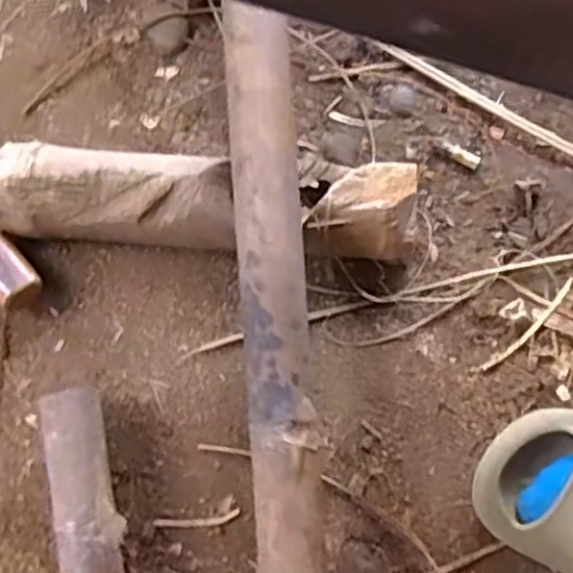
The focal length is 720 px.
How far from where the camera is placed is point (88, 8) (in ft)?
2.08

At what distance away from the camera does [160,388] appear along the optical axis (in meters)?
0.56

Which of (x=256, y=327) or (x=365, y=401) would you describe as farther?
(x=365, y=401)

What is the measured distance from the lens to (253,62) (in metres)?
0.51

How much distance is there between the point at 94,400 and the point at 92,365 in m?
0.06

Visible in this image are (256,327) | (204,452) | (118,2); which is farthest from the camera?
(118,2)

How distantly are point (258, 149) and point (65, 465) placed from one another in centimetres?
25.2

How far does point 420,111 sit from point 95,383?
0.34 m

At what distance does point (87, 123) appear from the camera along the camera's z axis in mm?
610

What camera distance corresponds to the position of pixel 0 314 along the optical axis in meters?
0.58

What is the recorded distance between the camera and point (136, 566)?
20.44 inches

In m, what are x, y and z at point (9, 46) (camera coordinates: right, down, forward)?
(-0.235, -0.202, 0.632)

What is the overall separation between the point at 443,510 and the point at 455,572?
0.04 m

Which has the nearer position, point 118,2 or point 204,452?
point 204,452

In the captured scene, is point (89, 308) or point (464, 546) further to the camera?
point (89, 308)

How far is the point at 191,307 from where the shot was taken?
0.57 m

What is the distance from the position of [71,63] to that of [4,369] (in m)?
0.26

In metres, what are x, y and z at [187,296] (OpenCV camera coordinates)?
(-0.078, 0.009, 0.573)

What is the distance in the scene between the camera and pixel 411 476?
0.54m

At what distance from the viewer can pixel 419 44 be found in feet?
1.35

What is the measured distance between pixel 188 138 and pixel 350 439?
277 millimetres

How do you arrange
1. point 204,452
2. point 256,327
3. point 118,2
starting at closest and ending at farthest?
point 256,327
point 204,452
point 118,2

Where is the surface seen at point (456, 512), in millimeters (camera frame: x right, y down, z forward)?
(127, 170, 526)
